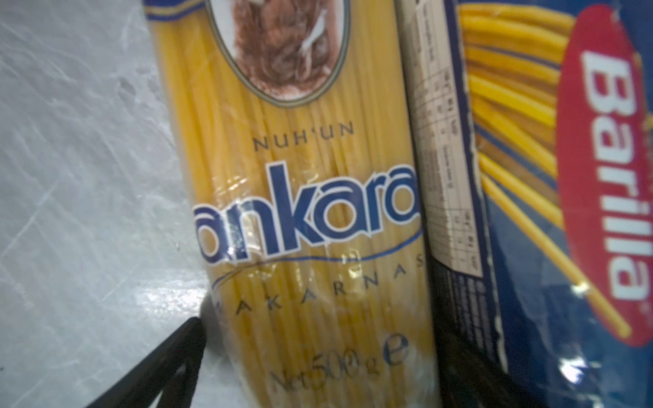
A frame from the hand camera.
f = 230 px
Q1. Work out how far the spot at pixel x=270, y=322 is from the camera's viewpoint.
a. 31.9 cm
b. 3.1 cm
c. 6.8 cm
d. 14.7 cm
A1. c

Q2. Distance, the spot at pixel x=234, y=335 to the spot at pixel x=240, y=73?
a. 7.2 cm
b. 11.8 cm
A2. a

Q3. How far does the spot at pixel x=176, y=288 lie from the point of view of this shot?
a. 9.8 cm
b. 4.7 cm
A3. a

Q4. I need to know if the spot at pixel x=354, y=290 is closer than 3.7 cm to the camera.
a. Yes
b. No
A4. b

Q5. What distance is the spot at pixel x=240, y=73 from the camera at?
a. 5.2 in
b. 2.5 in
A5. b

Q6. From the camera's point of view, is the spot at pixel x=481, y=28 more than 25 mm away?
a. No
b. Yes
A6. b

